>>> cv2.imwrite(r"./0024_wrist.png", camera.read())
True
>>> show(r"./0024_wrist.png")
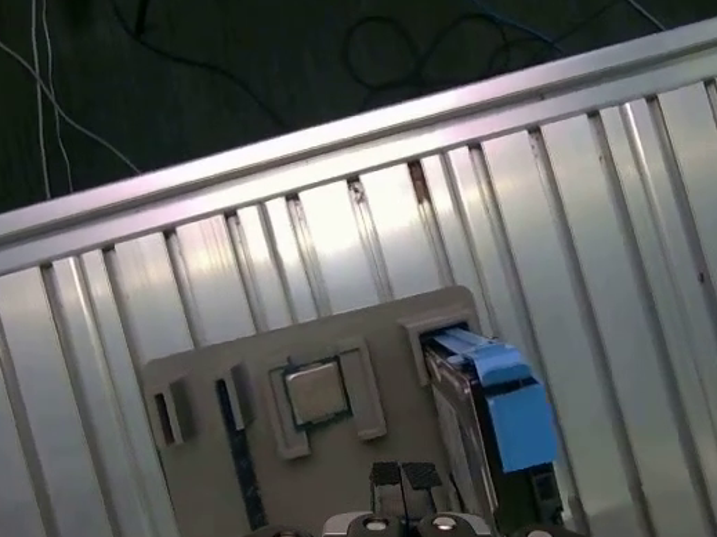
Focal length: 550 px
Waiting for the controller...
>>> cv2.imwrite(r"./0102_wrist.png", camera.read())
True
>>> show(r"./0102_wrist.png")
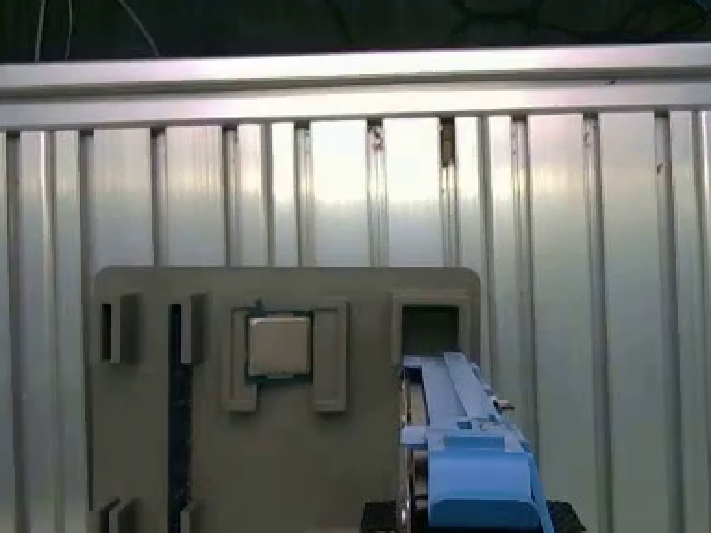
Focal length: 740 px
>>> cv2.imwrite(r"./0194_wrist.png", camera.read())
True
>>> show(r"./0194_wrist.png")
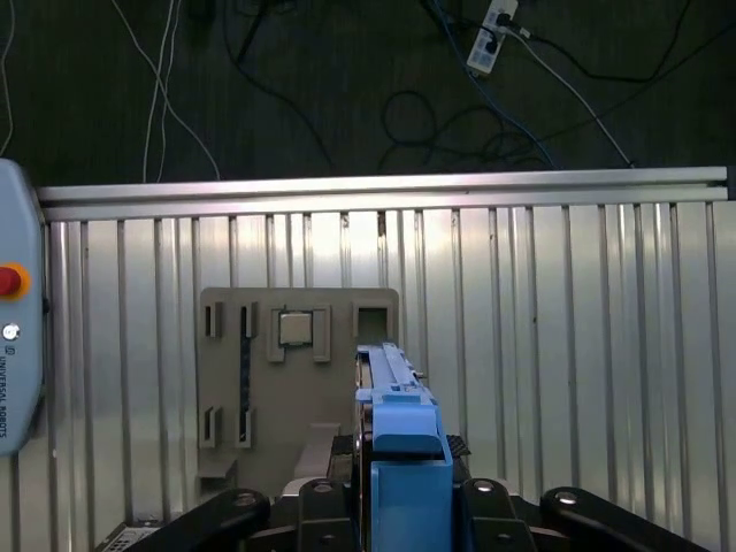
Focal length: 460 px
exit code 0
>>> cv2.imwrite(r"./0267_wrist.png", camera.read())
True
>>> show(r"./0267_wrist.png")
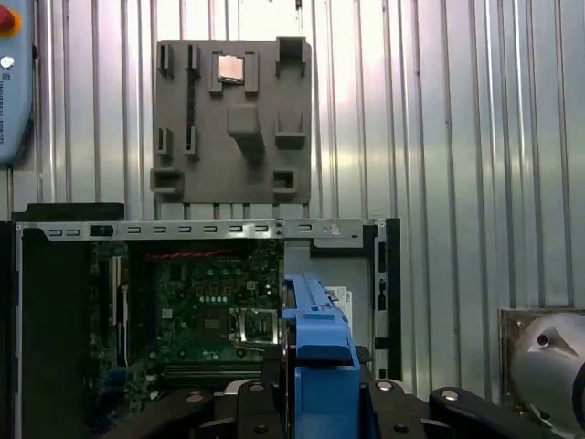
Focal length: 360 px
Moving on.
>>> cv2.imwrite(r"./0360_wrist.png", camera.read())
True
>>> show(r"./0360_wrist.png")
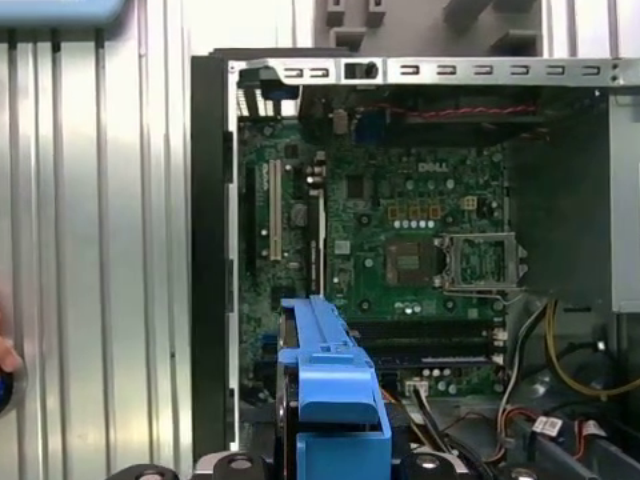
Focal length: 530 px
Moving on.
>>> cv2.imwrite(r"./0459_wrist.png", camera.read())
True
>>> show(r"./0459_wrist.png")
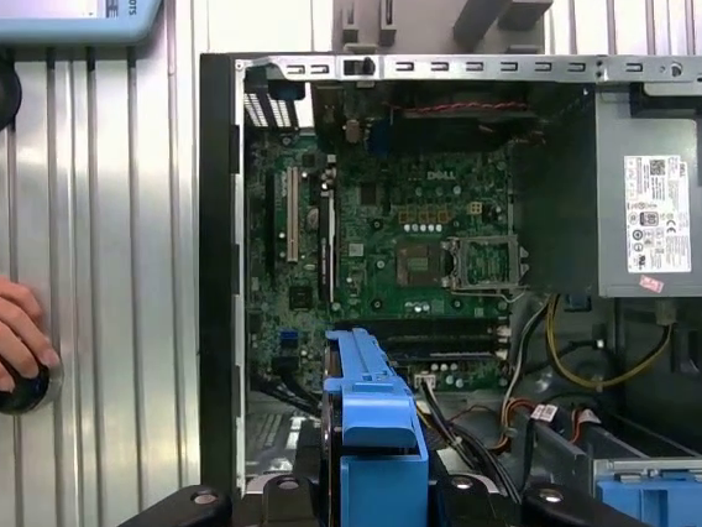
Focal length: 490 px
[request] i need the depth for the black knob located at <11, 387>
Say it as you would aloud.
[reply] forty-one centimetres
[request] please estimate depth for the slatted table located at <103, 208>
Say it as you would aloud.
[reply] forty-seven centimetres
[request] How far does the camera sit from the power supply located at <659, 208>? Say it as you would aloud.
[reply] thirty-three centimetres
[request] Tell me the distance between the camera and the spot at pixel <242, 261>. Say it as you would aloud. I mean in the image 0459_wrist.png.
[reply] thirty-one centimetres
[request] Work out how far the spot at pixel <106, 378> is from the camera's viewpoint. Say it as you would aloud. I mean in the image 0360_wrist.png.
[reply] forty-seven centimetres
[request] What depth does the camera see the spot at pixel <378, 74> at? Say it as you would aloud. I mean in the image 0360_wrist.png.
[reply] thirty-one centimetres
